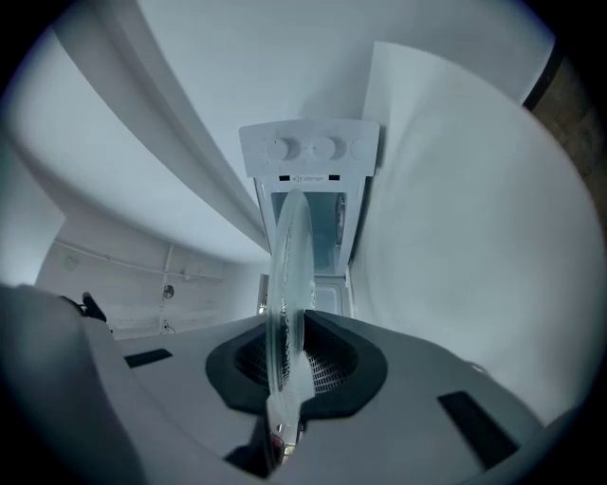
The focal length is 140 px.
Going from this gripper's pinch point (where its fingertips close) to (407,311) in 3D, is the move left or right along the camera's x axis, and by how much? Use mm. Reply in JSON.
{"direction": "right", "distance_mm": 138}

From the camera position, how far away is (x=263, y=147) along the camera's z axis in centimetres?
21.6

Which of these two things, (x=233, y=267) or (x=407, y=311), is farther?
(x=233, y=267)

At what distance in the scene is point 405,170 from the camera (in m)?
0.16

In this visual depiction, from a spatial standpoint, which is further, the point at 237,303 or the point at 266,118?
the point at 237,303

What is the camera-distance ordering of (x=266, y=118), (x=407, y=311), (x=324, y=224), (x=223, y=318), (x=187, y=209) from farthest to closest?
(x=223, y=318) > (x=187, y=209) > (x=324, y=224) > (x=266, y=118) > (x=407, y=311)

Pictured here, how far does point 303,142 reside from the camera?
20.6cm

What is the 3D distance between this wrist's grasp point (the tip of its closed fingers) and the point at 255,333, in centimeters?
4.0

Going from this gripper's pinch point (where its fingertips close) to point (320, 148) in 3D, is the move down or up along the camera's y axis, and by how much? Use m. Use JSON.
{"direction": "up", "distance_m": 0.203}

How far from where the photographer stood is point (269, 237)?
38.4cm

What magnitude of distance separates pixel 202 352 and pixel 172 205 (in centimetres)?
105.1

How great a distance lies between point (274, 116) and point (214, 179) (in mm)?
523

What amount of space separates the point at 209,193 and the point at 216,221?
27.1cm

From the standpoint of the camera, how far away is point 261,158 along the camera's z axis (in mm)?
230

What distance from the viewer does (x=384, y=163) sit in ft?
0.71

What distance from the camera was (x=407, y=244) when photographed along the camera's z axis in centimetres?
16.1

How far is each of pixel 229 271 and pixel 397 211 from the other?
12.040ft

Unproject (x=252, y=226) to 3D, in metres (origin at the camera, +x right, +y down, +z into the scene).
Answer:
(-0.483, -0.139, 1.309)

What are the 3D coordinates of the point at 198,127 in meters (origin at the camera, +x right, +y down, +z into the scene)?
(-0.424, -0.461, 0.407)

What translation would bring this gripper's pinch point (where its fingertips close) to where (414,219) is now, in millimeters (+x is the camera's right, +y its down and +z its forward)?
(140, -80, 39)

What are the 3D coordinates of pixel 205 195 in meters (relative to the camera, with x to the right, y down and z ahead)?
(-0.535, -0.250, 0.671)

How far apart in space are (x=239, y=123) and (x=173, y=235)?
1.66 m

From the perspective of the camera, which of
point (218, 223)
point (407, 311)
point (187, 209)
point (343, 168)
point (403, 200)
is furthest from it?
point (218, 223)

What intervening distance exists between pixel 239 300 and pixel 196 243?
6.280ft

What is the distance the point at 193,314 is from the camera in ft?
7.54

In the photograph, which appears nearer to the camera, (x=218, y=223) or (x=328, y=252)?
(x=328, y=252)

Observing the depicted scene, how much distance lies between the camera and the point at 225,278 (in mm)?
3176
